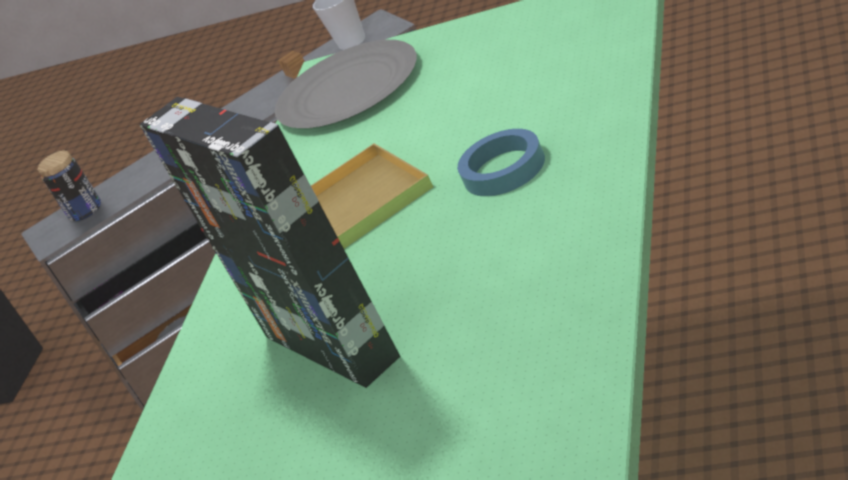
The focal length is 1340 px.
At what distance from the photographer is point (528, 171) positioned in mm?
1574

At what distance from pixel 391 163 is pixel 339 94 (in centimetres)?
26.1

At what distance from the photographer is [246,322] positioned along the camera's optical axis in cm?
157.1

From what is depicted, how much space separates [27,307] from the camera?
369.5 cm

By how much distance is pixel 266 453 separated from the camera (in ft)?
4.468

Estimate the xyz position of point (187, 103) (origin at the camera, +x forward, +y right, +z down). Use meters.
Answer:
(1.366, -0.241, -0.139)

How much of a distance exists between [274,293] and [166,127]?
206mm

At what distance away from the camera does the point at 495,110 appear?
1745 millimetres

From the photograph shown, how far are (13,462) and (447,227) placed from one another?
6.253 feet

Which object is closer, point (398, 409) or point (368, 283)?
point (398, 409)

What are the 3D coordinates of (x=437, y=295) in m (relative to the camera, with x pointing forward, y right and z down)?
(1.466, 0.015, 0.061)

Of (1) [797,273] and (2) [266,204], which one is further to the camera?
(1) [797,273]

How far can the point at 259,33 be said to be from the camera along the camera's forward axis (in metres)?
4.639

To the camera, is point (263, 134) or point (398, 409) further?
point (398, 409)

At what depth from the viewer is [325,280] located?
131.9 cm

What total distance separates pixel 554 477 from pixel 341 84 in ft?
3.091

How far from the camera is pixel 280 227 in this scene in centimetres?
127.3
